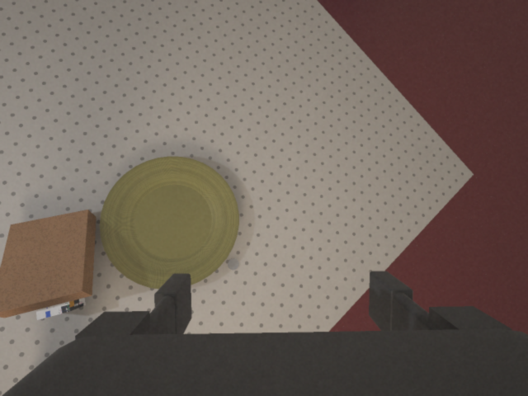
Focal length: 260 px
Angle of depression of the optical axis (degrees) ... 76
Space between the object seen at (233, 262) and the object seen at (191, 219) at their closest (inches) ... 0.7
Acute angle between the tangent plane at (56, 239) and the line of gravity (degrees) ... 68
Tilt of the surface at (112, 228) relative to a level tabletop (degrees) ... 18
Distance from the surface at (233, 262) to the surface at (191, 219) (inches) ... 4.3
